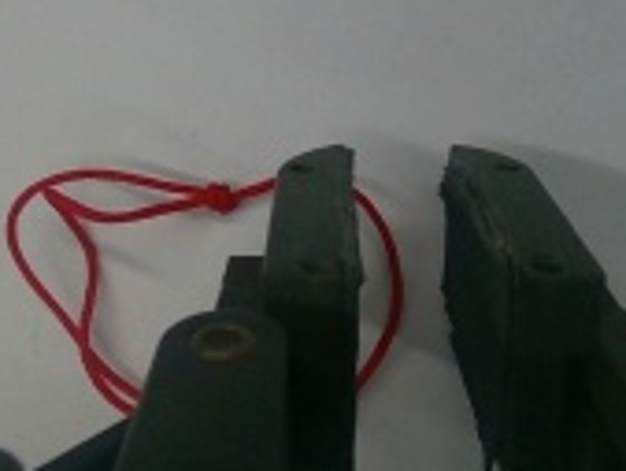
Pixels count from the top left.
The surface at <242, 42> — depth?
(A) 128 mm
(B) 81 mm
(C) 200 mm
(A)
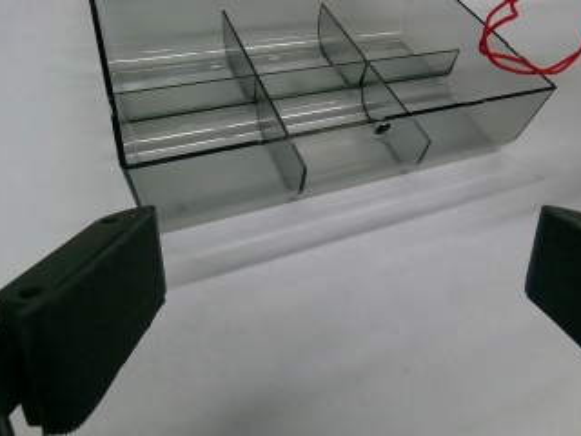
The box seen at <207, 182> — depth?
(A) 134 mm
(B) 32 mm
(C) 83 mm
(D) 52 mm
(A)
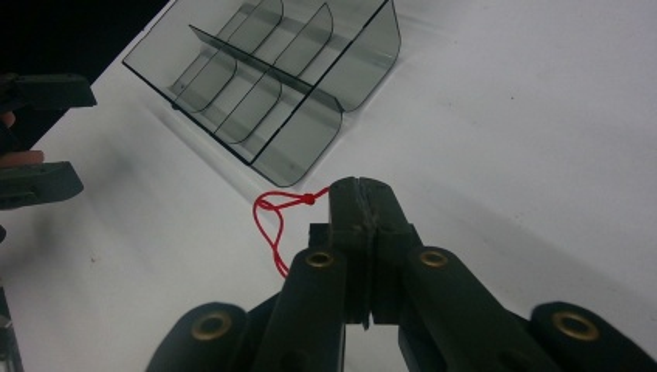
The surface at <143, 258> — depth?
(A) 235 mm
(B) 110 mm
(A)
